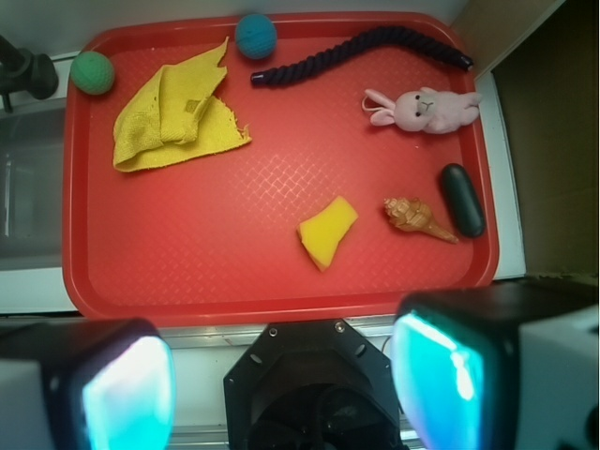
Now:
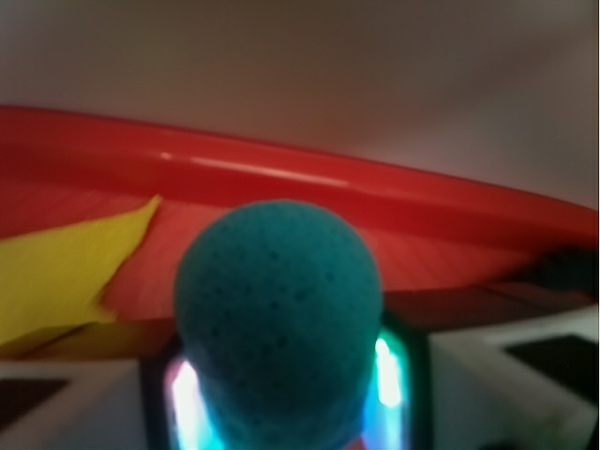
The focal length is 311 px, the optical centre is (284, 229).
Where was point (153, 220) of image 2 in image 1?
[227, 46]
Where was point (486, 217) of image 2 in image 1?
[343, 21]
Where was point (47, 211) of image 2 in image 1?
[193, 50]
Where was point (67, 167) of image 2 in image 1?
[197, 33]
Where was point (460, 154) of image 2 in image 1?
out of view
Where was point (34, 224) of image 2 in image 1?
[189, 54]
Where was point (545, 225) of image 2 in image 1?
[370, 20]
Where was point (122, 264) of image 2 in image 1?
[220, 60]
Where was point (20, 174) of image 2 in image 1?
[181, 40]
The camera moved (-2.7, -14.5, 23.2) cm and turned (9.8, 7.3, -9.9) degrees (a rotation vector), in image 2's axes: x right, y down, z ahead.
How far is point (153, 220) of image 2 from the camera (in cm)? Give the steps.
Same point in image 1: (227, 46)
Lens distortion: too large to triangulate
Estimated depth ≈ 10.5 cm
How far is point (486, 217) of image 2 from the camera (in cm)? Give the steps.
Same point in image 1: (343, 21)
Lens distortion: too large to triangulate
Estimated depth ≈ 11.6 cm
